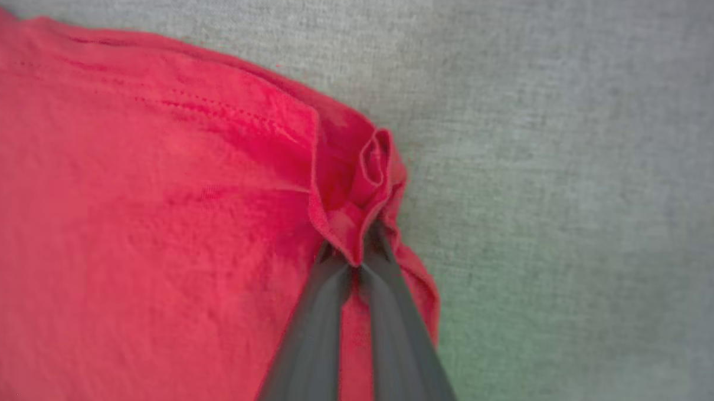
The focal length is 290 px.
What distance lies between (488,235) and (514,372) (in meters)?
0.05

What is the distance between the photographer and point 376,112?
10.0 cm

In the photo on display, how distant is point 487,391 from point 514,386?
0.01m

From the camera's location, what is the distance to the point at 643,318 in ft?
0.31

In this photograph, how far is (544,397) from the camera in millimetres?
102

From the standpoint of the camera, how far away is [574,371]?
10.0 centimetres

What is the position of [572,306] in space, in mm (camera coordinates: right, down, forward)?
(74, 36, 98)

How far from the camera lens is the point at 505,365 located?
3.96 inches

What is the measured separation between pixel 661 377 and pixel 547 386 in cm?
3.9

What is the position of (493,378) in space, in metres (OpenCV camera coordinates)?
(0.049, 0.064, 0.102)

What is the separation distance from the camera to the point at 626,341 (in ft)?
0.32

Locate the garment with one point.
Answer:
(352, 222)

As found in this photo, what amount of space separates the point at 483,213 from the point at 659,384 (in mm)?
90

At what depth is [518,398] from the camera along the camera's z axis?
10.2 cm

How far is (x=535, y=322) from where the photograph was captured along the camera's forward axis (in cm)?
9.8
